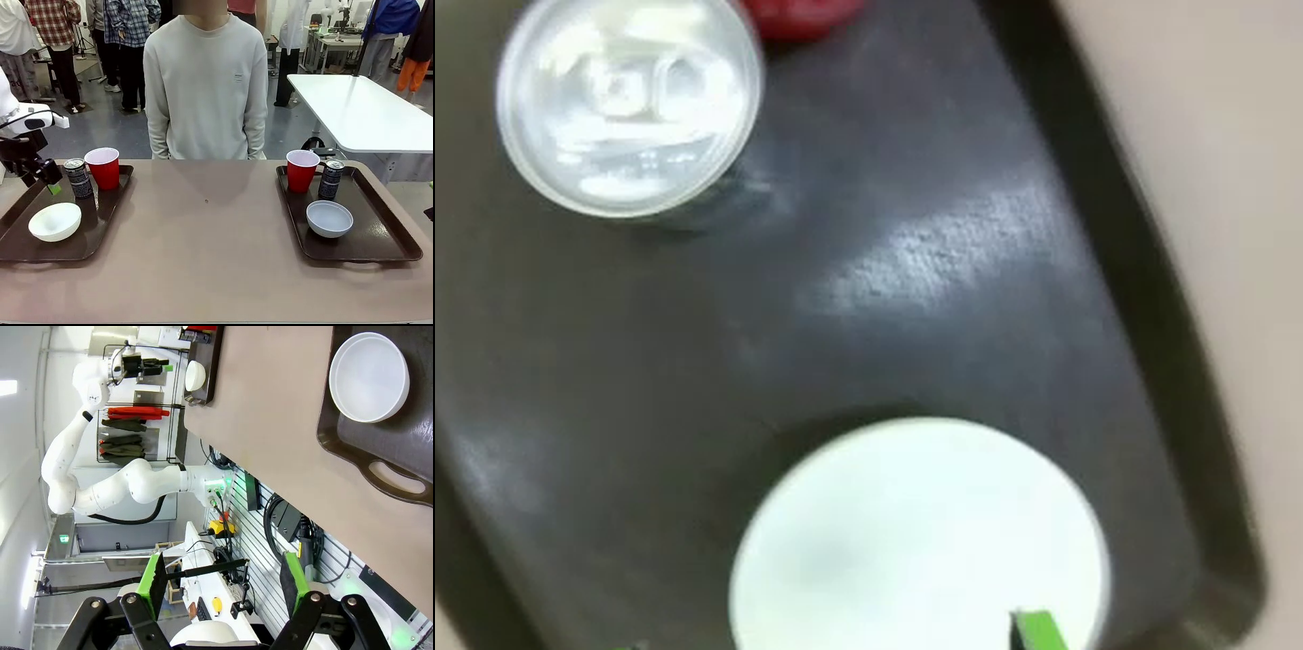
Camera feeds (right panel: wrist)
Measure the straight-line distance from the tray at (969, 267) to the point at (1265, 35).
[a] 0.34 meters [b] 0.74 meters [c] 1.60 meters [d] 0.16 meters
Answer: d
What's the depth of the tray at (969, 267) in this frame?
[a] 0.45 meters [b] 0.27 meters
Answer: b
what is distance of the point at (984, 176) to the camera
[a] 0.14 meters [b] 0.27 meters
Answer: b
